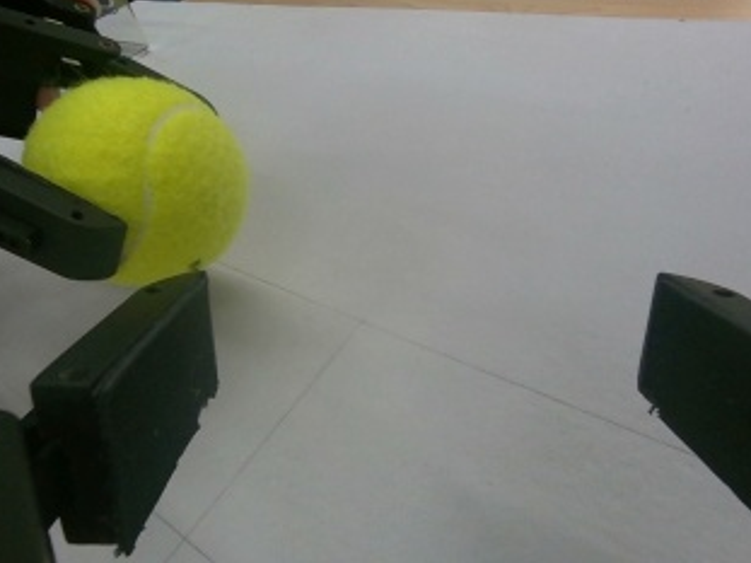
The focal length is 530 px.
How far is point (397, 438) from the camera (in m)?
0.167
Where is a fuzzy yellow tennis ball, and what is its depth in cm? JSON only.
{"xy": [131, 146], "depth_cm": 14.6}
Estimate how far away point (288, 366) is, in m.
0.195
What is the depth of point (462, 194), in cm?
24.9
